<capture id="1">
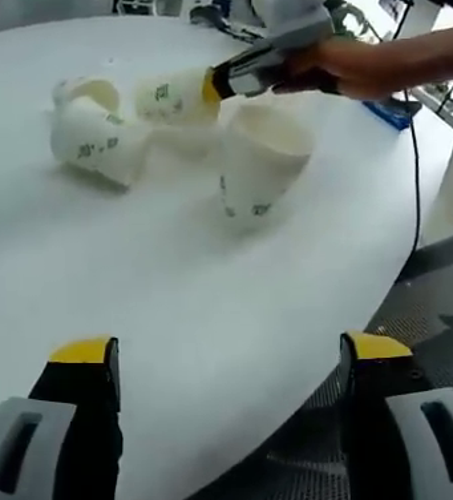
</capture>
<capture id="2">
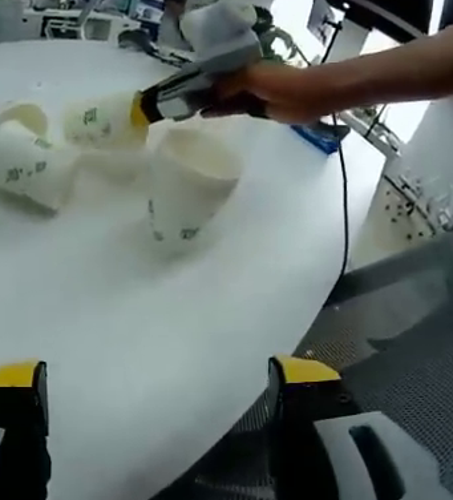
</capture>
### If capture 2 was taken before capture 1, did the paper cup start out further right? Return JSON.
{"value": "no"}

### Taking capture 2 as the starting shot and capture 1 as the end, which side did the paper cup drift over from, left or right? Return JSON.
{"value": "left"}

